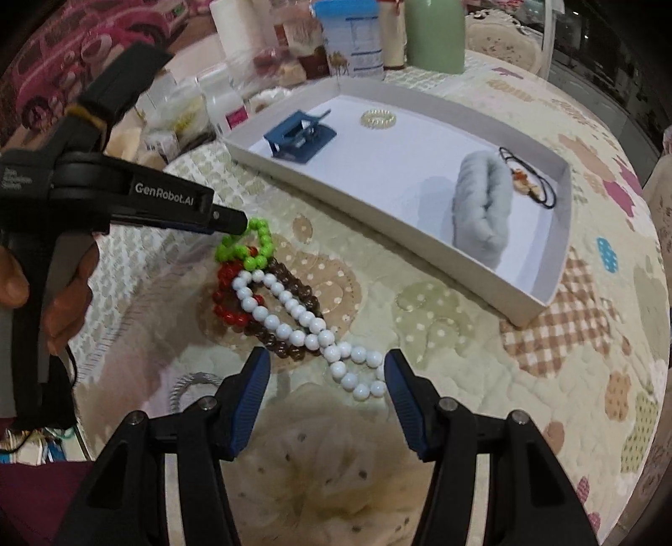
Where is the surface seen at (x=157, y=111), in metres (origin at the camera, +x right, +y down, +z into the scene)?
(-0.265, -0.279, 0.272)

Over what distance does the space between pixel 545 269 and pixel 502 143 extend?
0.171 meters

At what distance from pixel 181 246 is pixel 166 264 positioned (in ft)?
0.076

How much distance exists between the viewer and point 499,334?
13.6cm

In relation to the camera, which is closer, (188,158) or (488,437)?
(488,437)

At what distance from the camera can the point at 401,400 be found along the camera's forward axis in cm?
9.1

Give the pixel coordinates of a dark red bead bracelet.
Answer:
(225,294)

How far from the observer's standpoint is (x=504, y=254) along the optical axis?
157 mm

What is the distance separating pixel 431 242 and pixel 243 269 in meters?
0.124

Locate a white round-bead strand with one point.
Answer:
(294, 315)

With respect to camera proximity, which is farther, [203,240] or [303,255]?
[203,240]

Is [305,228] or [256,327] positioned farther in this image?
[305,228]

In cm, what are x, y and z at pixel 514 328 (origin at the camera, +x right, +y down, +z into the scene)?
(12.6, 2.8, 13.5)

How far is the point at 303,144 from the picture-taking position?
0.230 meters

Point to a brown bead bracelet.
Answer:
(297, 291)

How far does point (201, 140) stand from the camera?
317 millimetres

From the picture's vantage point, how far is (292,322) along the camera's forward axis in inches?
6.51

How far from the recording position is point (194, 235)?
0.729ft

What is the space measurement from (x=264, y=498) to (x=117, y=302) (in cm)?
23.6

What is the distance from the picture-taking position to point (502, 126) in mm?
192
